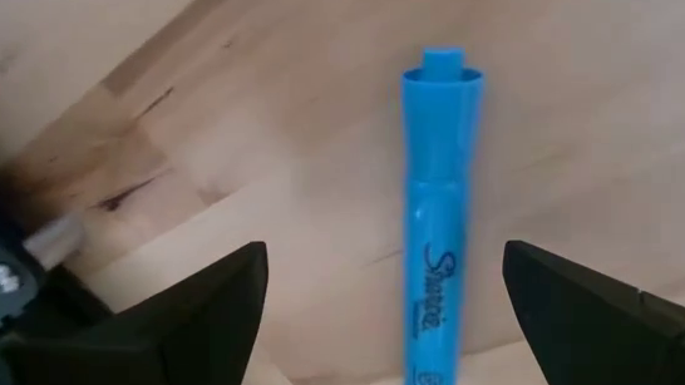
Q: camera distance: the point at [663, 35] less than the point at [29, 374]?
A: nope
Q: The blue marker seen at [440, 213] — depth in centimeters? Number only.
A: 10.0
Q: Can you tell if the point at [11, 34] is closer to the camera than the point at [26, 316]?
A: yep
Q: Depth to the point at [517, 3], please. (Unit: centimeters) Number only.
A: 9.2
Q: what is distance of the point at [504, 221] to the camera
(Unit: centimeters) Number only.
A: 11.9
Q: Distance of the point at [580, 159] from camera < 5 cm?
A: nope
